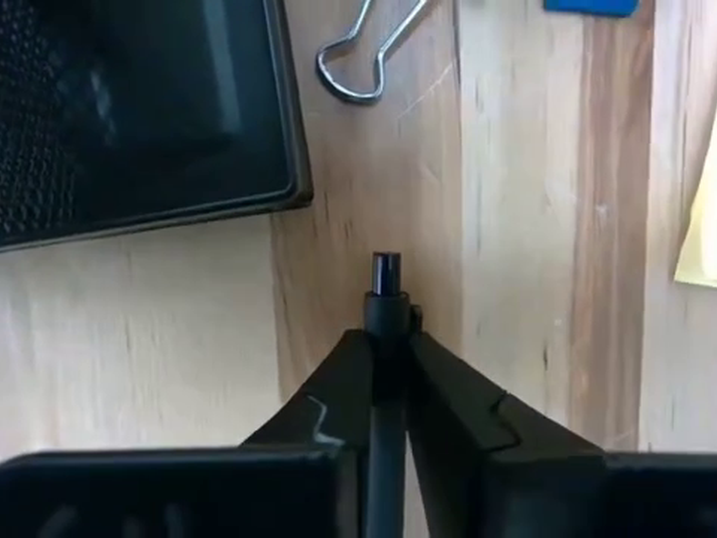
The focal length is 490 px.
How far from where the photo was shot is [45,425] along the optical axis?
0.110 metres

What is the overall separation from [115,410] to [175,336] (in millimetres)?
23

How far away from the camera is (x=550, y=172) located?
0.354 feet

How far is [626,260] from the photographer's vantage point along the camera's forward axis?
11.1cm

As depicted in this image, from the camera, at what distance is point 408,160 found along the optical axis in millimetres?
106

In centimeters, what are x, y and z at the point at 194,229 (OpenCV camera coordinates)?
(-3.6, -0.9, 10.6)

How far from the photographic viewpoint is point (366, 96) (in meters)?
0.104

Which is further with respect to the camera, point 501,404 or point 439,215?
point 439,215

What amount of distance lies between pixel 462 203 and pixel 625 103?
0.139ft

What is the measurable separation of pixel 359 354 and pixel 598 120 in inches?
2.92

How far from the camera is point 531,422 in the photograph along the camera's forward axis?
6.5 centimetres

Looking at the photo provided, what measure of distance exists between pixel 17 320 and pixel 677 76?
156mm

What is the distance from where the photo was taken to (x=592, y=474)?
37mm

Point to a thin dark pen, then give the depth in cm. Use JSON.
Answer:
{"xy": [387, 277], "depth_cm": 10.2}

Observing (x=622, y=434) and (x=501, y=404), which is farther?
(x=622, y=434)

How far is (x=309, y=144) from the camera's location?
10.5cm

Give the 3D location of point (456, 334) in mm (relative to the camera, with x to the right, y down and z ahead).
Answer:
(22, 15, 112)

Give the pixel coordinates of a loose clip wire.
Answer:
(368, 53)
